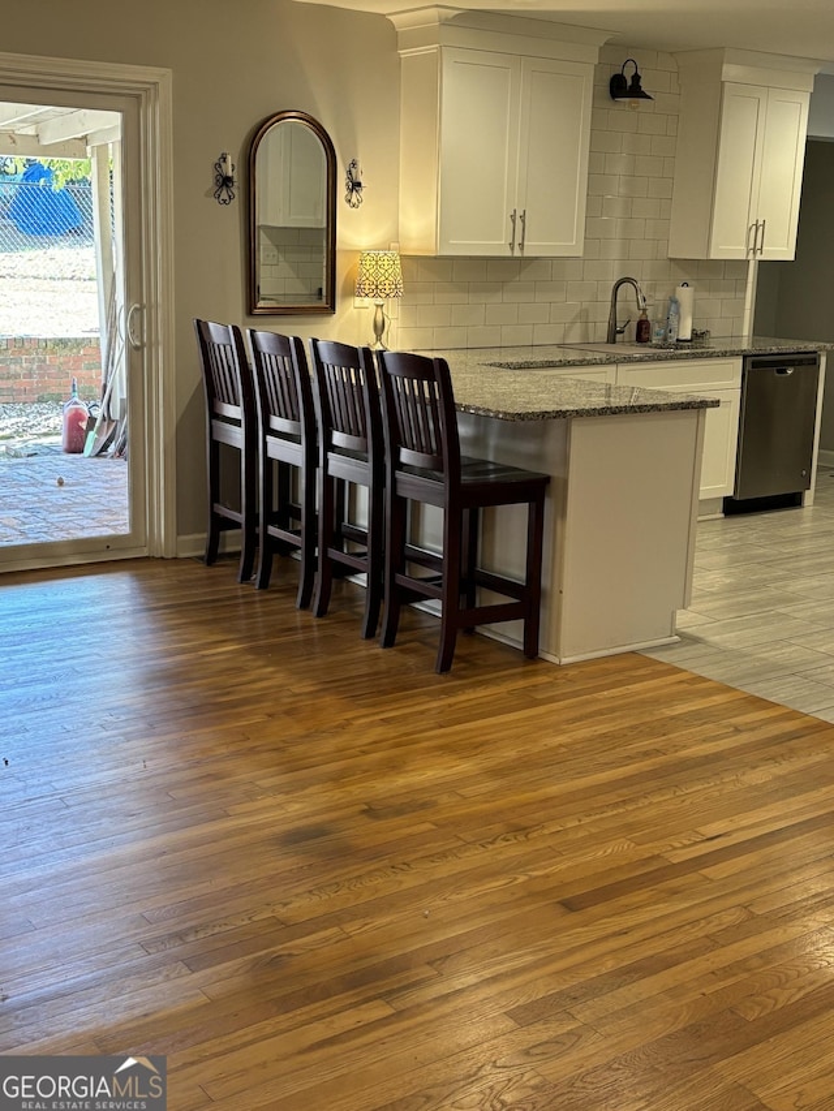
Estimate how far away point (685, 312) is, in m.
7.027
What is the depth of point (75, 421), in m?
5.590
